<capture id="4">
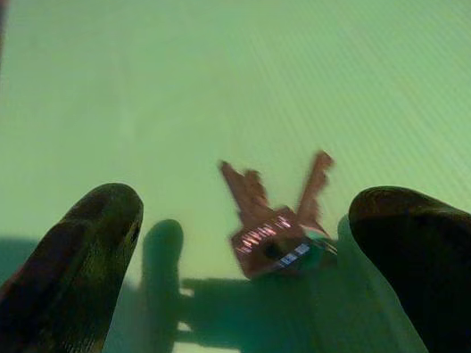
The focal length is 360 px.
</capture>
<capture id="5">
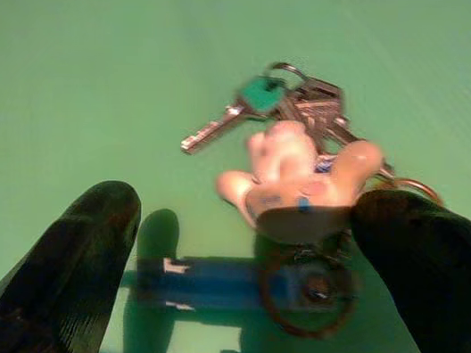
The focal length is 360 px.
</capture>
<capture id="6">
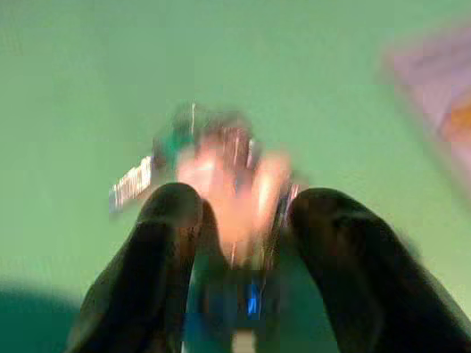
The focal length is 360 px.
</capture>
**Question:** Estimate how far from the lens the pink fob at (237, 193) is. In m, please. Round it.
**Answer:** 0.12 m

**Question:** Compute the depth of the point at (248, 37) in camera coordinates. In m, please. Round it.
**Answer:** 0.16 m

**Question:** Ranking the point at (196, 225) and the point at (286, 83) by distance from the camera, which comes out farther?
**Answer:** the point at (286, 83)

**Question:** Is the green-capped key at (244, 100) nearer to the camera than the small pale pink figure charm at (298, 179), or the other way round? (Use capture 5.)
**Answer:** the small pale pink figure charm

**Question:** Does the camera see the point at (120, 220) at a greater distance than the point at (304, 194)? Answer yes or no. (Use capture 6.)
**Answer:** yes

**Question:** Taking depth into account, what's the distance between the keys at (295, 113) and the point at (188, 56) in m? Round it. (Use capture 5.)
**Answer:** 0.06 m

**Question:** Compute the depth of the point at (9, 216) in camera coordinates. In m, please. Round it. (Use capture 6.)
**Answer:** 0.14 m

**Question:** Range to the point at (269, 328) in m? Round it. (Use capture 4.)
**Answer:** 0.12 m

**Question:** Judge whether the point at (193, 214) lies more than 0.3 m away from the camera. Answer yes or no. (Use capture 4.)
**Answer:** no

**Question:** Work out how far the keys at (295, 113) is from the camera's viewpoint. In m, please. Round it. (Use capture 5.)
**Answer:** 0.13 m

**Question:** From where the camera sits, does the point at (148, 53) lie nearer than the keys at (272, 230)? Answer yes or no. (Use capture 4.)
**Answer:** no

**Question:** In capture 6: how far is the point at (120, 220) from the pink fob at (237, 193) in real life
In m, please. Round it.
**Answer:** 0.04 m

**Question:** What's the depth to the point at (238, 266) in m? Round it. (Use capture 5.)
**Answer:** 0.11 m

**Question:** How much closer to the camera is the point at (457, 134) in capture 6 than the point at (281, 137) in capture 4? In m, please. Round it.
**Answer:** 0.03 m

